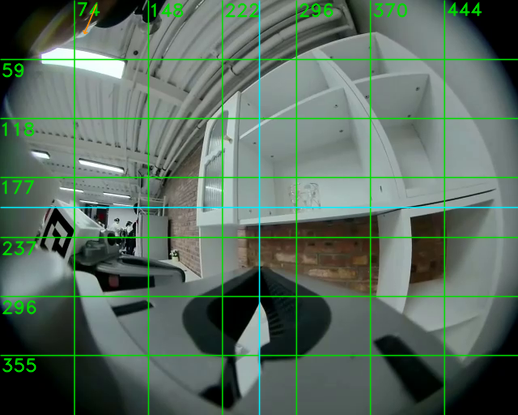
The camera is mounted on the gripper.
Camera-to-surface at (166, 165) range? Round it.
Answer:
7 feet
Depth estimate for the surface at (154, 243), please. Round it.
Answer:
6 feet
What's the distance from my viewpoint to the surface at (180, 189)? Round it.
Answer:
6 feet
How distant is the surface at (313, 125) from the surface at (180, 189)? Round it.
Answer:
7 feet
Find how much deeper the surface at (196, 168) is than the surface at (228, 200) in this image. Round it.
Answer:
4 feet
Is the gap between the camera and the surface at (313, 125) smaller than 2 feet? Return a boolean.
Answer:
true
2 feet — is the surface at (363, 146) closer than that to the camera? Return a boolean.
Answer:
true
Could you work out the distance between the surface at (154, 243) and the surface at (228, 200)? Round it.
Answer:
8 feet
